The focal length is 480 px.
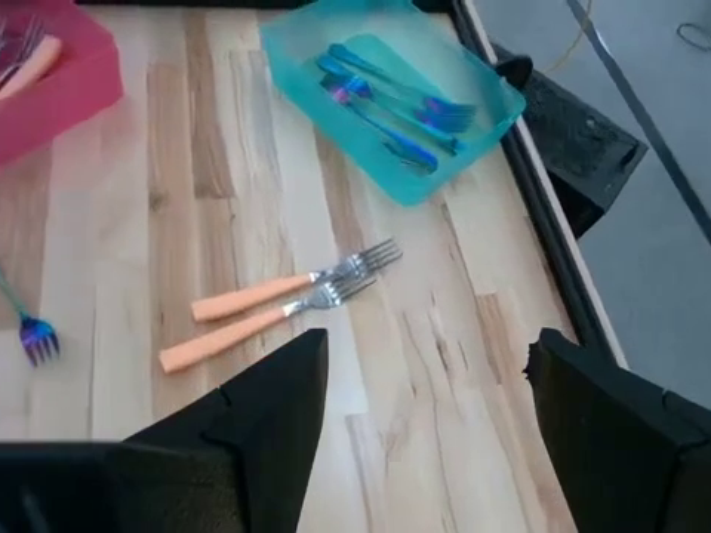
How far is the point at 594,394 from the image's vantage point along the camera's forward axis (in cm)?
7.3

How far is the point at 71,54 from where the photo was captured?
21.21 inches

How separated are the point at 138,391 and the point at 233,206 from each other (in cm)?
19.6

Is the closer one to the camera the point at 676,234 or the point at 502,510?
the point at 502,510

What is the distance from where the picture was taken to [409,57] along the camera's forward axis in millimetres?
623

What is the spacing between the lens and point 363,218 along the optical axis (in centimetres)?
51.1

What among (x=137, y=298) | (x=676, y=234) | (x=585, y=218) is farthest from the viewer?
(x=676, y=234)

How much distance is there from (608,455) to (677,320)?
187.0cm

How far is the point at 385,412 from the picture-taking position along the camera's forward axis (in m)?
0.423

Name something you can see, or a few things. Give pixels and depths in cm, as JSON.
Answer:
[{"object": "teal tray", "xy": [393, 96], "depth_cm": 59.3}]

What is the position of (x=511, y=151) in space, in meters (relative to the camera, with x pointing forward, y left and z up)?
(0.579, -0.192, 0.141)

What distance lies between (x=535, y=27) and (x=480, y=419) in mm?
2365

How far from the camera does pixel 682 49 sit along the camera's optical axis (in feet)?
7.808

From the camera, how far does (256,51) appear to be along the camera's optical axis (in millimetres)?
599

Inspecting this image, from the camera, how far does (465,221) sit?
1.735 feet

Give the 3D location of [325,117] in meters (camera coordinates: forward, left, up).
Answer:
(0.530, 0.032, 0.163)

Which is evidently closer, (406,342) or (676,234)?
(406,342)

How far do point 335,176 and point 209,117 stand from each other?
155mm
